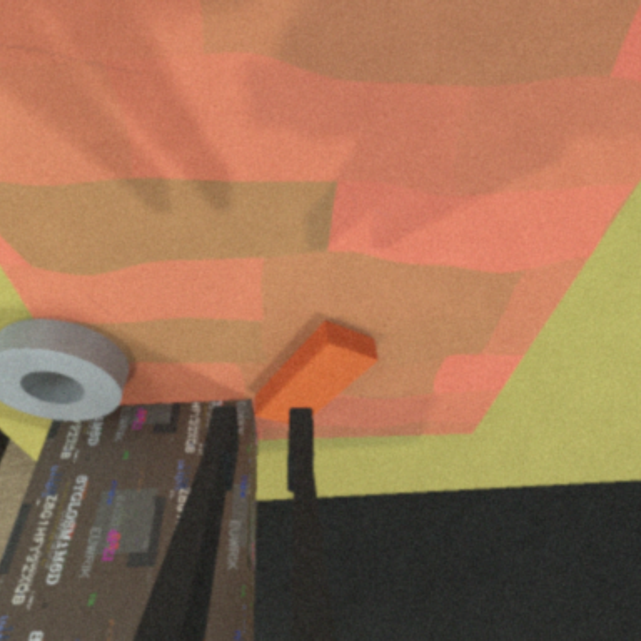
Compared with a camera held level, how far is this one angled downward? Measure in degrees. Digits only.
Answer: 42
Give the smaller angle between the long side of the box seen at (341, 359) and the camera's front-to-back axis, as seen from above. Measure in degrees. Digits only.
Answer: 37
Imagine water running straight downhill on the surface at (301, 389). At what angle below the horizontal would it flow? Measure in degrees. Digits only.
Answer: 0
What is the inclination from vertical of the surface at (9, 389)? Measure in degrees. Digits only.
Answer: 90
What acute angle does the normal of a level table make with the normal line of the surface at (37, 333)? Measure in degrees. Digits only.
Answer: 90
